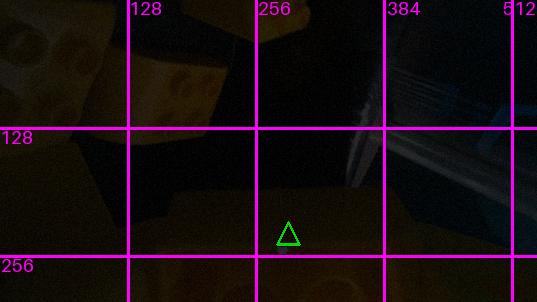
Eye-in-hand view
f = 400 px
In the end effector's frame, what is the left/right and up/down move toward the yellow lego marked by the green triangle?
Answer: Right by 0.0 cm, up by 1.5 cm
